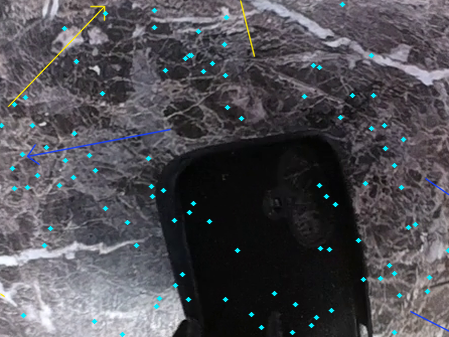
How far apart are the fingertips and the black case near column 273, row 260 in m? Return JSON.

{"answer_m": 0.051}

